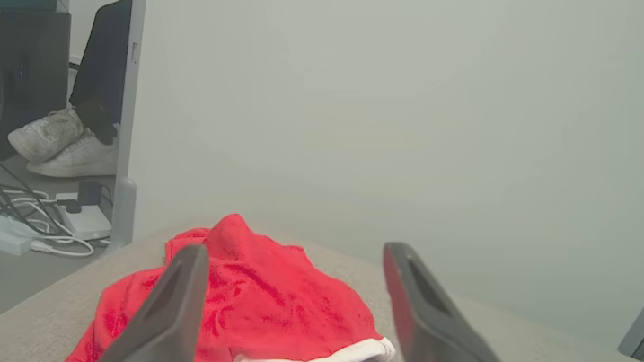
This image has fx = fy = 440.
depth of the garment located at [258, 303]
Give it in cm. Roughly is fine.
about 31 centimeters
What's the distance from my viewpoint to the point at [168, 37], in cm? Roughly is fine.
about 81 centimeters
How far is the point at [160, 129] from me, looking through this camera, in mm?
about 854 millimeters
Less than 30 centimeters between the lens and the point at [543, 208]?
no
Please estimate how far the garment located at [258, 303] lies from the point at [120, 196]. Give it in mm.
about 703 millimeters
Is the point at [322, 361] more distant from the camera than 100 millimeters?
yes
